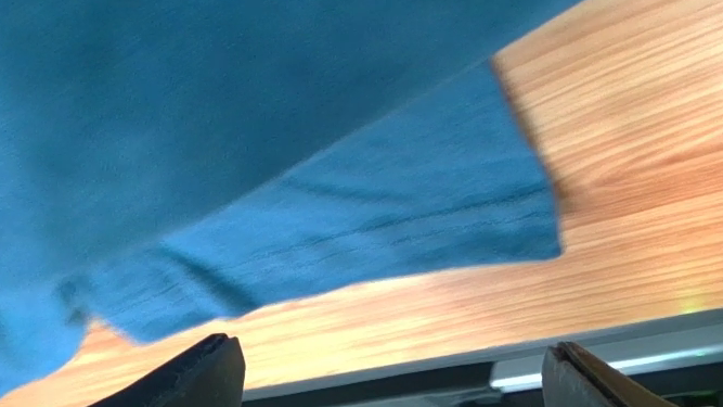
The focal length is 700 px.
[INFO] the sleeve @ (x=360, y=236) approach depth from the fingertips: 5 centimetres
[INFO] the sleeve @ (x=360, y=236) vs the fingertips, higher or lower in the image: higher
